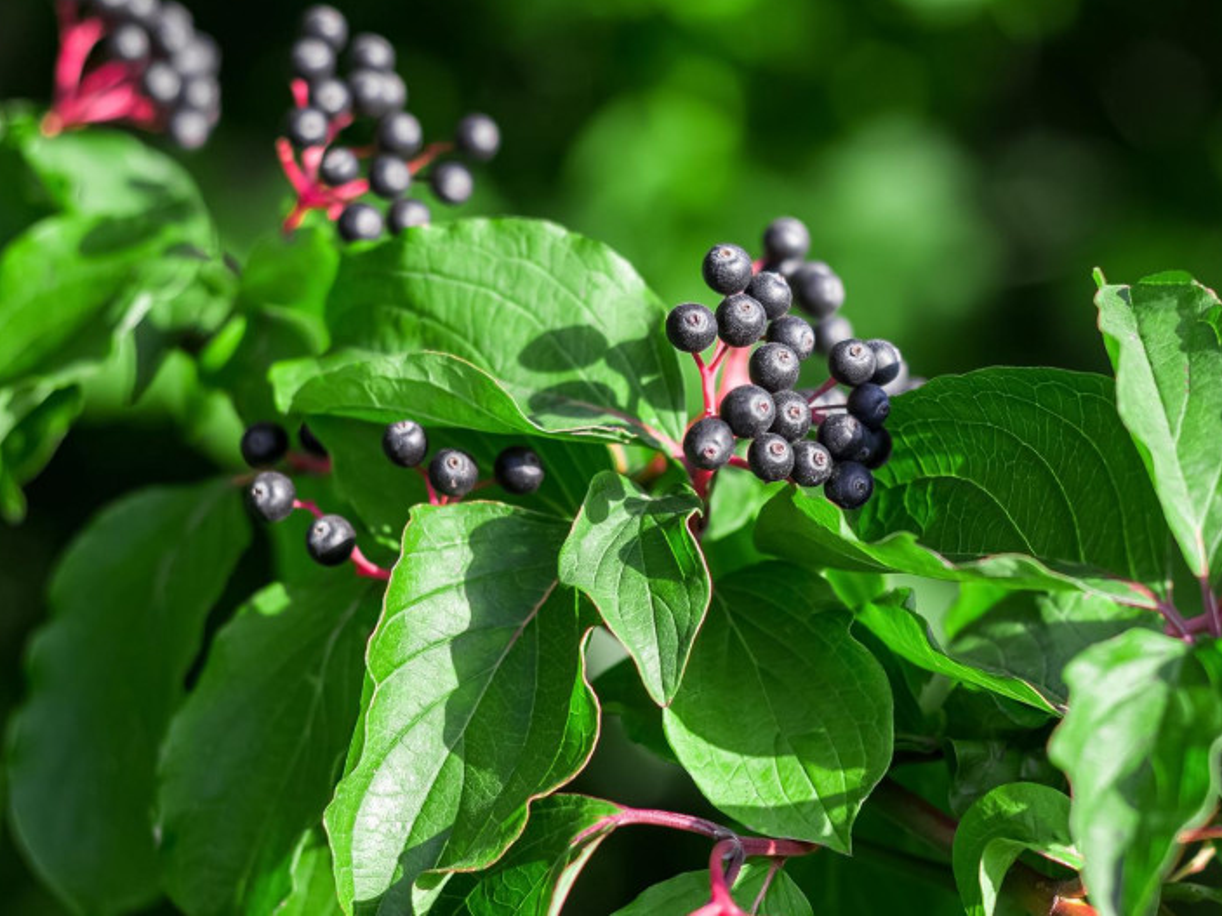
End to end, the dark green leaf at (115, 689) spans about 6.5 centimetres.
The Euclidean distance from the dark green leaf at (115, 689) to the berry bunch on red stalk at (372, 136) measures 9.9 centimetres.
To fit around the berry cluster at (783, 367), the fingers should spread 3.8 centimetres.
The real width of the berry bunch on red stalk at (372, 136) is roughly 3.7 centimetres.
